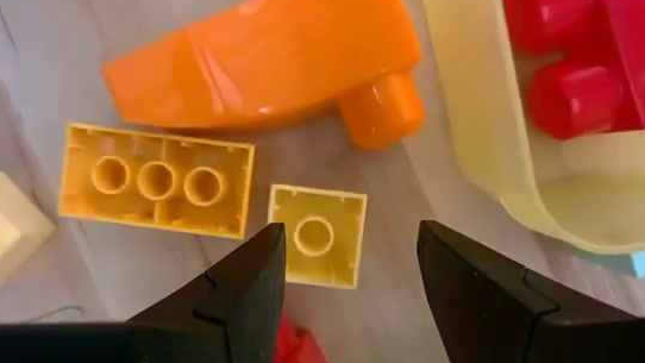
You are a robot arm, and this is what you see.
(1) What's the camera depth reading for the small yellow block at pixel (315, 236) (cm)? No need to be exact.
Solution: About 14 cm.
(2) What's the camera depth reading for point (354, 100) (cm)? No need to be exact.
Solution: About 13 cm.
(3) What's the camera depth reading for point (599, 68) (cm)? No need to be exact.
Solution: About 12 cm.
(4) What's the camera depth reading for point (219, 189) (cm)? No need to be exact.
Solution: About 14 cm.
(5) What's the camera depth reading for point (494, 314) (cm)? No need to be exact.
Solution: About 7 cm.
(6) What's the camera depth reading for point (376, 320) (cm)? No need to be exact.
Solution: About 15 cm.
